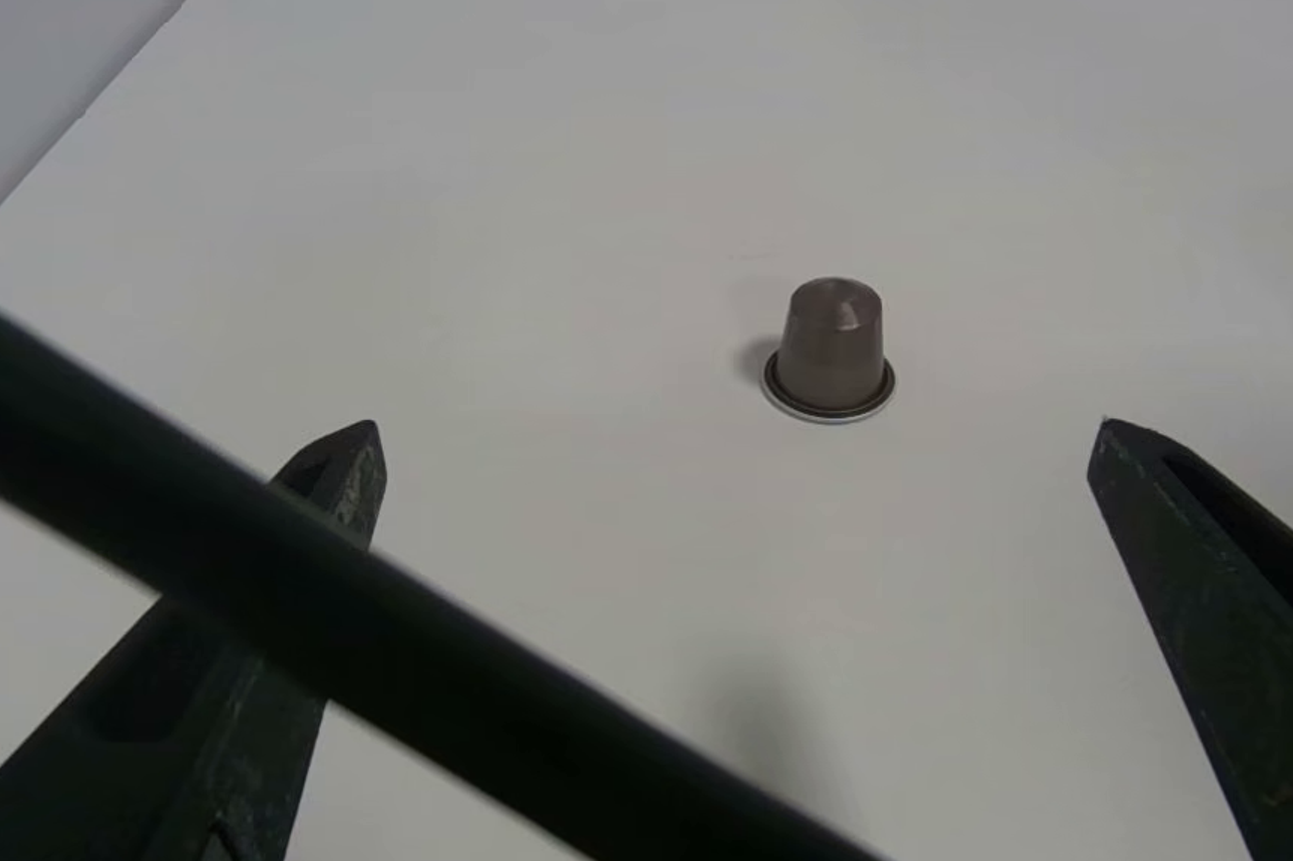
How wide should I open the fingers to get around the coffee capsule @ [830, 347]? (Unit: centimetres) Probably around 3.3 centimetres.
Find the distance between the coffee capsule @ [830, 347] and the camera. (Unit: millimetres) The depth is 286 millimetres.
